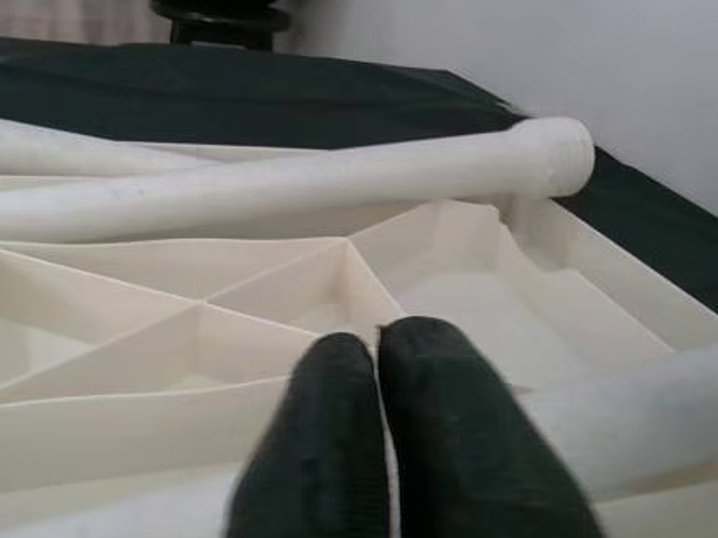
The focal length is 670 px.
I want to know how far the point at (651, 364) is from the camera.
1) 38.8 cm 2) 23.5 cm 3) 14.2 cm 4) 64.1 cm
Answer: 2
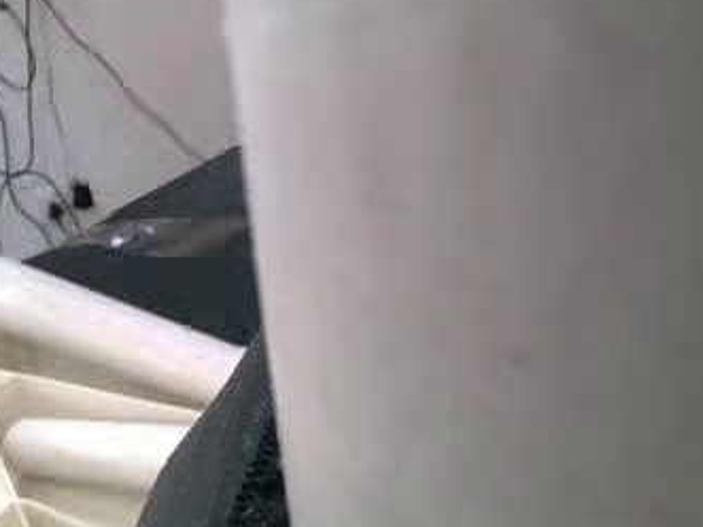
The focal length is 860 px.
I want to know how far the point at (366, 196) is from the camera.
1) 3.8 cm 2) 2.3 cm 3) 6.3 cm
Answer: 3
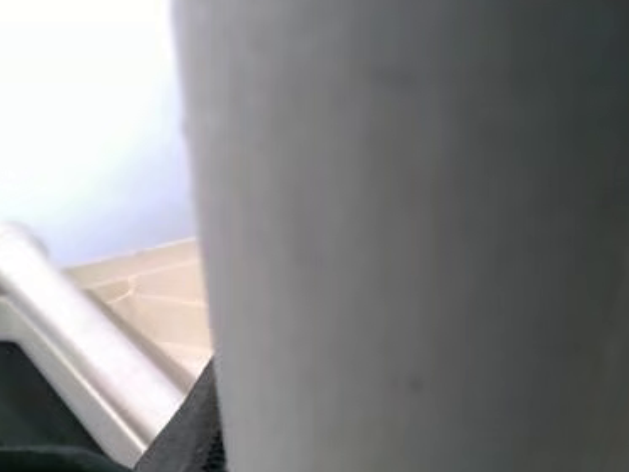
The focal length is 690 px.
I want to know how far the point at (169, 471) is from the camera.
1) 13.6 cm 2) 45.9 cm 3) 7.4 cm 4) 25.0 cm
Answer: 3
